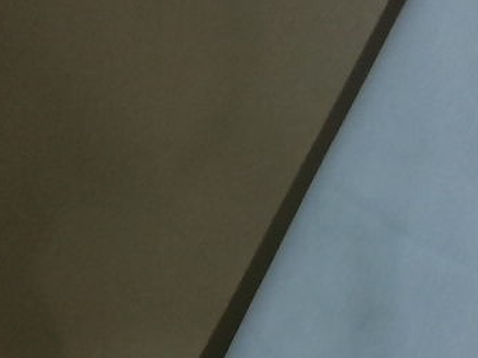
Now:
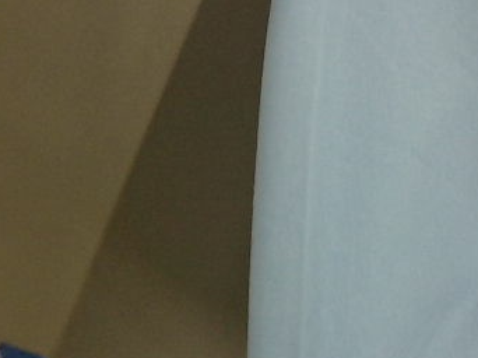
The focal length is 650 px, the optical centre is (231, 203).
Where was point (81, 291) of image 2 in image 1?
out of view
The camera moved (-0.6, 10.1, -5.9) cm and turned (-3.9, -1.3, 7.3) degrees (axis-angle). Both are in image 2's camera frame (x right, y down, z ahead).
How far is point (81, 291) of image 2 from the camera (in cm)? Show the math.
In image 1: out of view, so can't triangulate
Depth by eye ≈ 23.9 cm
